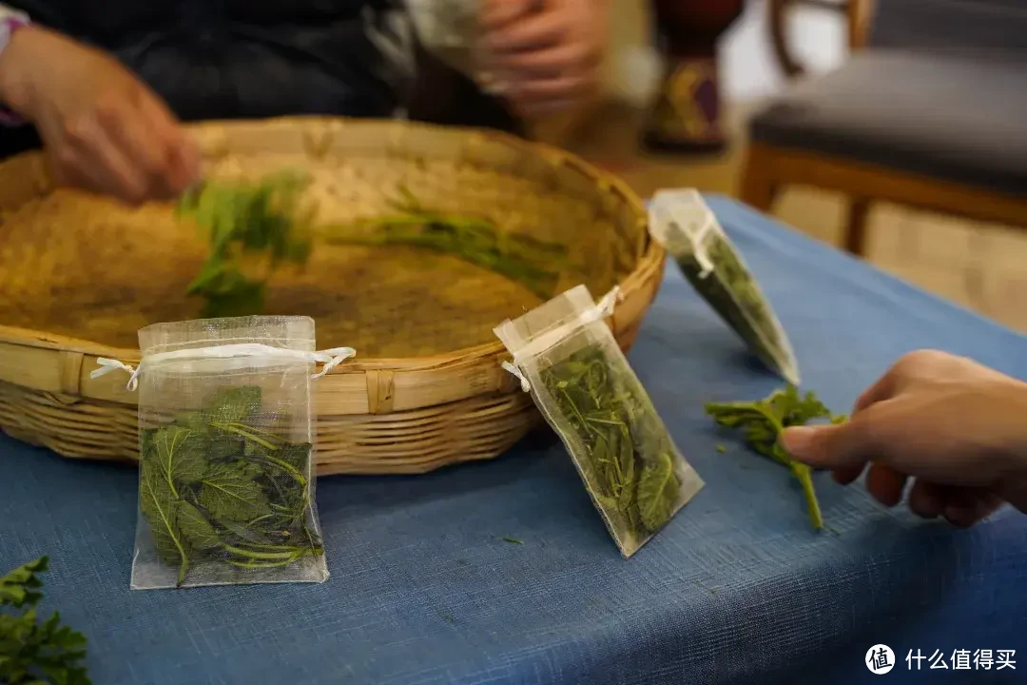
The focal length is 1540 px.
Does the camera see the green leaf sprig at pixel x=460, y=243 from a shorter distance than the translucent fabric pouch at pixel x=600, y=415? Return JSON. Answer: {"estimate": false}
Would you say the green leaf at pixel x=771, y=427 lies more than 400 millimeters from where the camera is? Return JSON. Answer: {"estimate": true}
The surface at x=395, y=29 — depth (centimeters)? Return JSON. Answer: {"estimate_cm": 111.7}
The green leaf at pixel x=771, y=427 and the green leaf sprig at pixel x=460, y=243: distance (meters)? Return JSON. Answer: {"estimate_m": 0.247}
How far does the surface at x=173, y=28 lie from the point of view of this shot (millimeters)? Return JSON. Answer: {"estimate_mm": 1029}
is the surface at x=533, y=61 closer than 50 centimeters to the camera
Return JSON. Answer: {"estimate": false}
